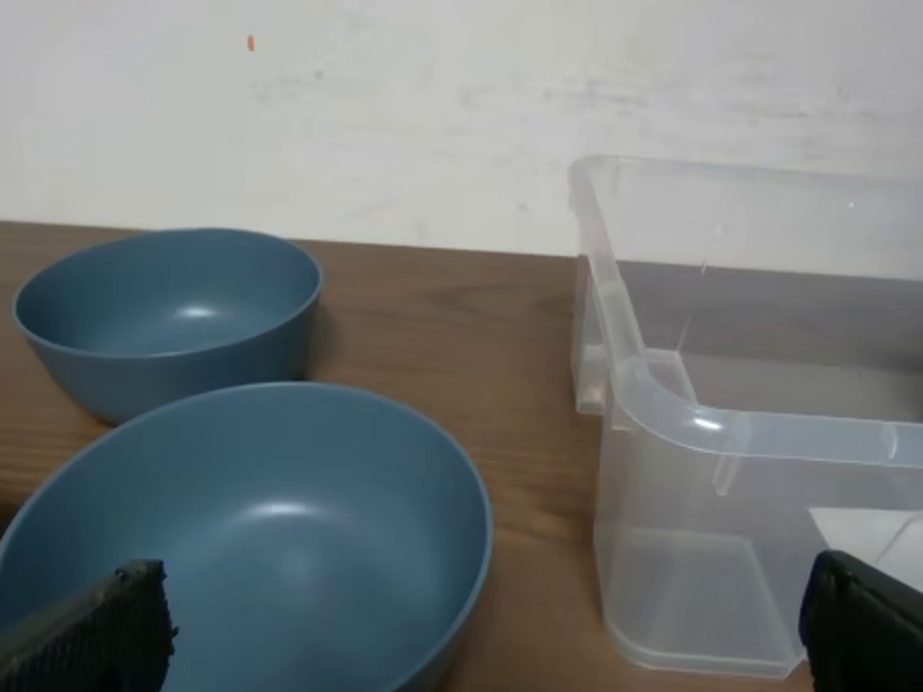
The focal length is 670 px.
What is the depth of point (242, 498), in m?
0.32
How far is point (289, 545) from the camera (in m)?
0.31
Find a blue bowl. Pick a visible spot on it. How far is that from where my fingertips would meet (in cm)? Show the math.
Where the fingertips would meet: pixel (467, 591), depth ≈ 9.5 cm
Blue bowl: pixel (166, 316), depth ≈ 46.2 cm
Ahead = object depth - fingertip depth = 46.2 - 9.5 = 36.7 cm
Right of the fingertips ≈ -21.3 cm
Down from the fingertips ≈ -6.1 cm
Total distance = sqrt(ahead^2 + right^2 + down^2) = sqrt(36.7^2 + (-21.3)^2 + (-6.1)^2) = 42.9 cm
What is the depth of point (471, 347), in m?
0.47
